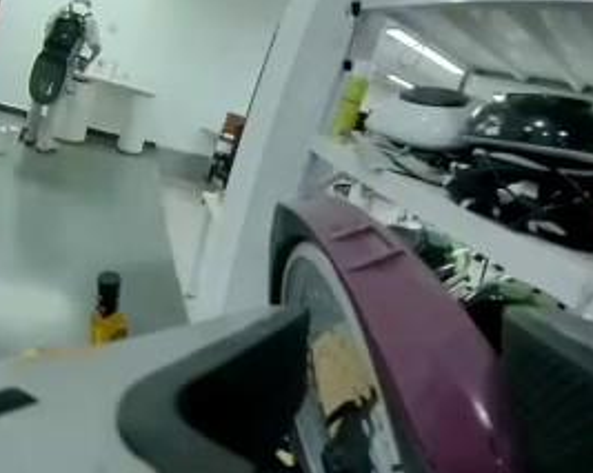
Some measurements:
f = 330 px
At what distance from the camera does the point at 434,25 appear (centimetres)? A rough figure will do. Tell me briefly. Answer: From where the picture was taken, the point at 434,25 is about 71 cm away.
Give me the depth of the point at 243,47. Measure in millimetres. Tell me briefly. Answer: The distance between the lens and the point at 243,47 is 4064 mm.
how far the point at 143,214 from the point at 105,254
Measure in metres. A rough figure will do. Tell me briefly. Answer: The distance of the point at 143,214 from the point at 105,254 is about 0.72 m.
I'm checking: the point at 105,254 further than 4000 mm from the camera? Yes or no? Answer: No
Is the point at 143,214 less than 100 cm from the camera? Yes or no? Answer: No
